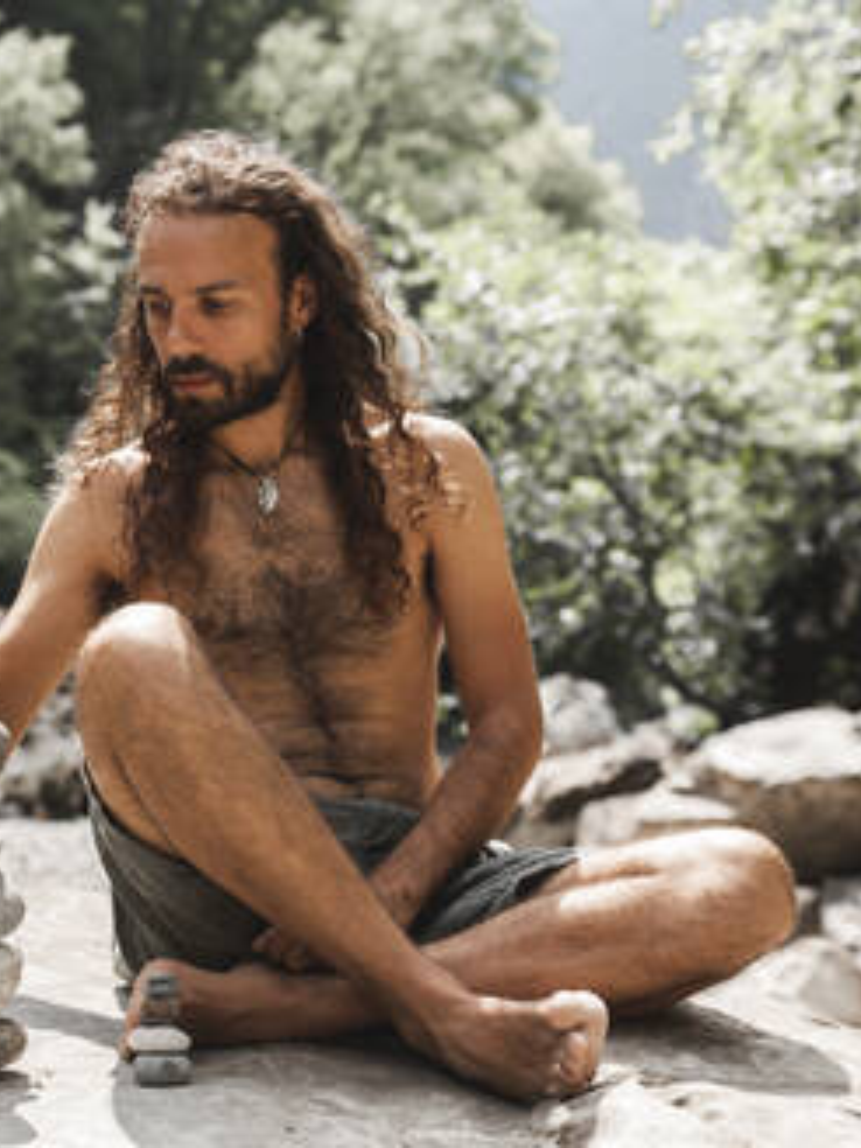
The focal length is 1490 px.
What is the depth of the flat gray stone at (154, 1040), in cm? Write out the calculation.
Endpoints: (126, 1041), (191, 1040)
Physical span ≈ 10.3 cm
Apparent span = √((191 − 126)² + (1041 − 1040)²) = 65 px
Distance from the camera = focal length × physical span ÷ apparent span = 1490 × 10.3 ÷ 65 = 236.1 cm
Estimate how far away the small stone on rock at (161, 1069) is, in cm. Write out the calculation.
Endpoints: (130, 1065), (193, 1065)
Physical span ≈ 9.8 cm
Apparent span = 193 − 130 = 63 px
Distance from the camera = focal length × physical span ÷ apparent span = 1490 × 9.8 ÷ 63 = 231.8 cm
